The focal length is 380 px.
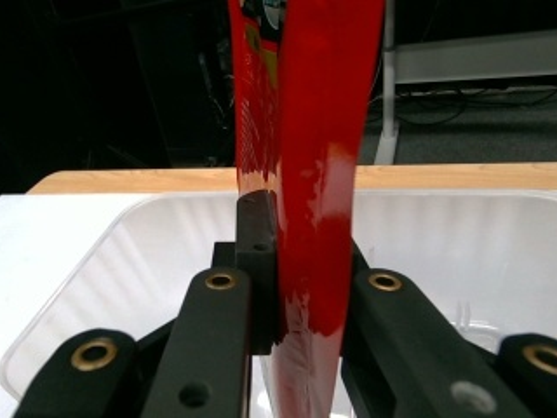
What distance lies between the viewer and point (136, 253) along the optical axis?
22.5 cm

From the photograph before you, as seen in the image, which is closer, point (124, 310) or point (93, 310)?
point (93, 310)

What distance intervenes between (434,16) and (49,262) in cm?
157.5

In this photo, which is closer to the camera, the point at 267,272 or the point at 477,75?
the point at 267,272

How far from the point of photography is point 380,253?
0.699ft

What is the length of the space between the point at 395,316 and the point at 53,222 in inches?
16.73

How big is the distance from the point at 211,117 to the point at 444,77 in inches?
36.03

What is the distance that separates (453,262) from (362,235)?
48mm

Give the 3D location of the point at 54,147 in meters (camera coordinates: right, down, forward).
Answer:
(-0.768, -0.212, 1.233)

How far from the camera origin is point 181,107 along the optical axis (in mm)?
1437

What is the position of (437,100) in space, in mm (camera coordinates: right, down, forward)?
(769, -529, 1900)

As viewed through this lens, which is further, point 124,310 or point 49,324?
point 124,310

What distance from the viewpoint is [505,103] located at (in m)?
1.76

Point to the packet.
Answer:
(307, 148)

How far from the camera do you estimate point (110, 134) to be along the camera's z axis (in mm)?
1351

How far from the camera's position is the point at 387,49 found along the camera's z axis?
1.40 m

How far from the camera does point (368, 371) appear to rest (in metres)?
0.07

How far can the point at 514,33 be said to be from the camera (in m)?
1.38

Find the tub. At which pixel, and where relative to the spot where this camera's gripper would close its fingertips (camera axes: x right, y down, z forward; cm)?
[481, 235], offset (9.9, 0.5, 8.1)
